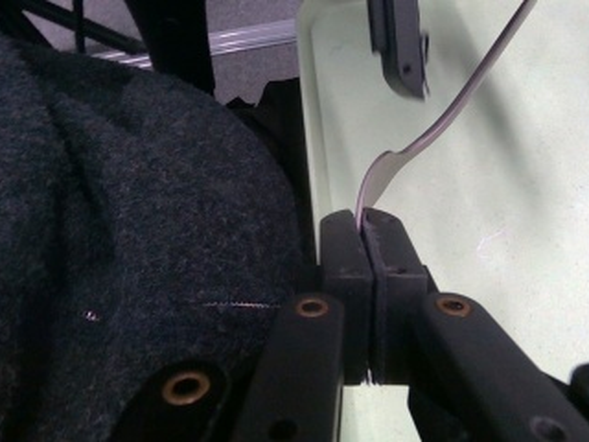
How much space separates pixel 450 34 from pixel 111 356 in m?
0.266

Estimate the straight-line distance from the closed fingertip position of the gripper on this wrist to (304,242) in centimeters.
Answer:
12.0

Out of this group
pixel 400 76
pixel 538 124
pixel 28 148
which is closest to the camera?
pixel 400 76

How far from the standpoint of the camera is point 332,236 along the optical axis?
0.100 metres

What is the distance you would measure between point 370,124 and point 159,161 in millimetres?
120

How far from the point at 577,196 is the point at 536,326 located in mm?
73

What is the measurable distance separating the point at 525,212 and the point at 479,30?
133 millimetres

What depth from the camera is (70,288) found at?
0.684ft

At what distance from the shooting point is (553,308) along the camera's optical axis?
172 millimetres

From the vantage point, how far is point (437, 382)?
64 millimetres

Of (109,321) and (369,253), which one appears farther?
(109,321)

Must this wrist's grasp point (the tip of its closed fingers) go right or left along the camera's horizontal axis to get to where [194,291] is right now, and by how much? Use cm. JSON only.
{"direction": "left", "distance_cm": 6.1}

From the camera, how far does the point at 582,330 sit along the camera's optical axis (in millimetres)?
166

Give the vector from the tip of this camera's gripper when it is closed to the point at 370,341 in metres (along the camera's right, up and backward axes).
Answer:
(-0.001, -0.018, 0.030)

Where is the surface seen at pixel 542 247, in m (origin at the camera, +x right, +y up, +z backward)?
(0.120, -0.013, -0.185)

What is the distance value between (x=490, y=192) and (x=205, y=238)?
0.147m

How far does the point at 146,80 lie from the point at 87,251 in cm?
13.4

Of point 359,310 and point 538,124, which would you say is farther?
point 538,124

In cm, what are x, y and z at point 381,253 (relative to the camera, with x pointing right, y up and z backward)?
(2.0, -0.7, -8.8)

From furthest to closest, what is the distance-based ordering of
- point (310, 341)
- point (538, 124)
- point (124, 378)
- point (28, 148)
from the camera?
point (538, 124) > point (28, 148) > point (124, 378) > point (310, 341)

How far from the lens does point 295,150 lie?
0.293 m

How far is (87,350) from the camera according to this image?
199 mm

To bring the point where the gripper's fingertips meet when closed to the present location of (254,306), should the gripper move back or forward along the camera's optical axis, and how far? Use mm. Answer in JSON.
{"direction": "forward", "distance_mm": 77}

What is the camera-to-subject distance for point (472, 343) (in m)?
0.061

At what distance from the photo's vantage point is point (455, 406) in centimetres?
5.5

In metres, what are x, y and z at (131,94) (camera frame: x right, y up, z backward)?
(-0.107, 0.084, -0.273)
